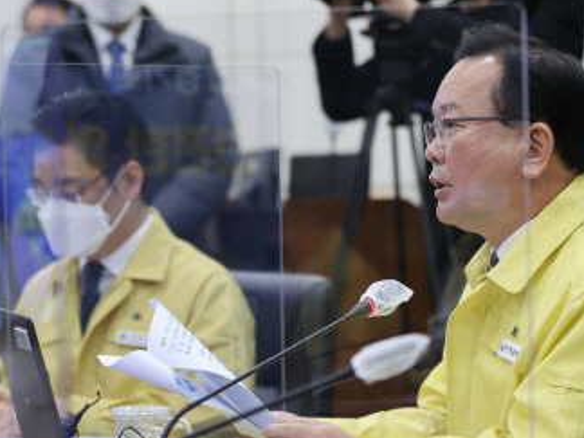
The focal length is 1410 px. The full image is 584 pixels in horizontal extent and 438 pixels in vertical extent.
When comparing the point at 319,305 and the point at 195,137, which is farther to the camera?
the point at 195,137

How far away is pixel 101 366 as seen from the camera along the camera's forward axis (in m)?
2.37

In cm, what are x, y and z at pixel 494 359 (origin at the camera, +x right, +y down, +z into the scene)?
(28, 20, 196)

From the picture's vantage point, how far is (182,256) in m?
2.72

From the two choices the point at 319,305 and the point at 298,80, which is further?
the point at 298,80

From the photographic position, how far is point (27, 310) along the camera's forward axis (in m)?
2.51

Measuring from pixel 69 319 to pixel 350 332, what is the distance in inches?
22.0

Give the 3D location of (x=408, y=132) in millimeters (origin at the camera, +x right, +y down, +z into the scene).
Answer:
(229, -171, 2782)

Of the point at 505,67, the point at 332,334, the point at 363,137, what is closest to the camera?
the point at 505,67

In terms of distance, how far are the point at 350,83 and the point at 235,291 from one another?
0.58 meters

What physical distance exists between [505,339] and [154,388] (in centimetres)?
61

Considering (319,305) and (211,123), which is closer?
(319,305)

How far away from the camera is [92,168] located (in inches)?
109

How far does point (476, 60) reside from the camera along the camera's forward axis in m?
2.03

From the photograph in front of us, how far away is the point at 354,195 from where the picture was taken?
2.99 metres

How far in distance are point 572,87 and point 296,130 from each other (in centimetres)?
108

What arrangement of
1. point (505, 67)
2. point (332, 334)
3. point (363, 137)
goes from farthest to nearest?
point (363, 137), point (332, 334), point (505, 67)

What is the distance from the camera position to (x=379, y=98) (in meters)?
2.89

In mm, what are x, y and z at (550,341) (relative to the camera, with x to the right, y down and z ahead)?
(342, 162, 1855)

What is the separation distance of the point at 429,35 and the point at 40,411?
118 cm

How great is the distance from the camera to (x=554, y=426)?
1.78 m

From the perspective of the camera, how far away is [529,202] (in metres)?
1.99

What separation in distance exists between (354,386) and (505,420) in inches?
9.2
